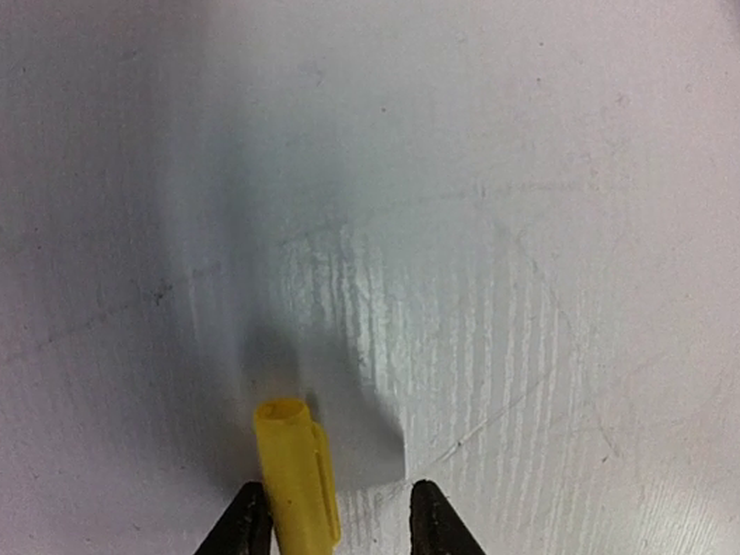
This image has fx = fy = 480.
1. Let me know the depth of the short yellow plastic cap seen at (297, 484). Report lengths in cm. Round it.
8 centimetres
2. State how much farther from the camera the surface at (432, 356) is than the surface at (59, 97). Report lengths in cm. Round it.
3 centimetres
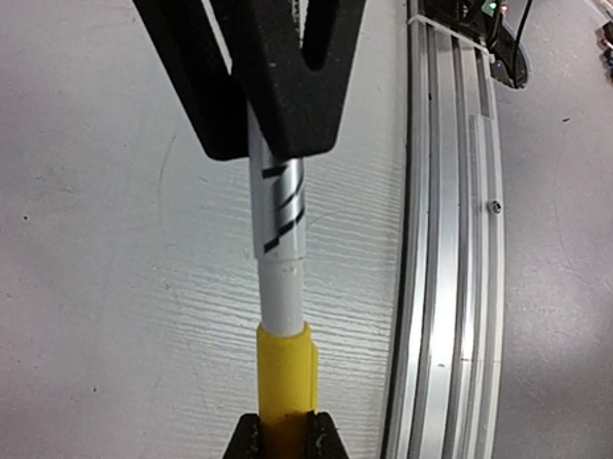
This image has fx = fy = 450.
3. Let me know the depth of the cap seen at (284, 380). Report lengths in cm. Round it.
9 centimetres
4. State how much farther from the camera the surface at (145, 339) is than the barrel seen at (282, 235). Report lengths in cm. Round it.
15 centimetres
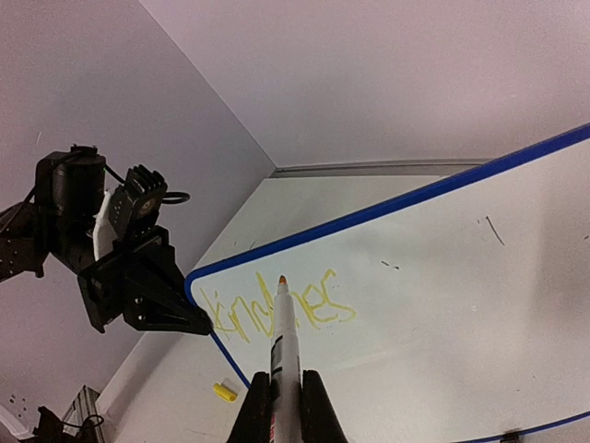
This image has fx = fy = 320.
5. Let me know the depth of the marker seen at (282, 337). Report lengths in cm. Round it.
11 centimetres
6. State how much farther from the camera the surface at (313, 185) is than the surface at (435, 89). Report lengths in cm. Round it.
25 centimetres
